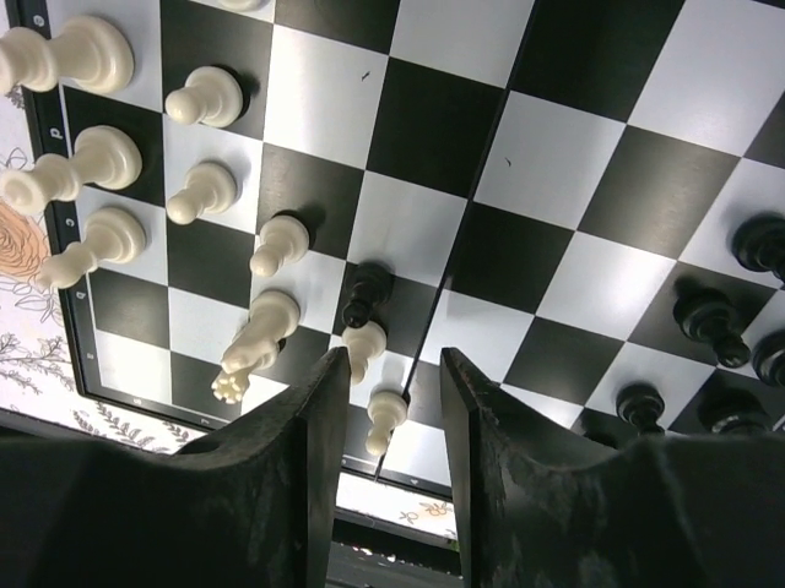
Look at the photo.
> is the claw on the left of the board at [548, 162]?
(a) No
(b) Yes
(b)
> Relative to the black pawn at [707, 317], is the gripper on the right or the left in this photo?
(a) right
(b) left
(b)
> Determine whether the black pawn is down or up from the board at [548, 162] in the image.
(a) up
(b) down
(b)
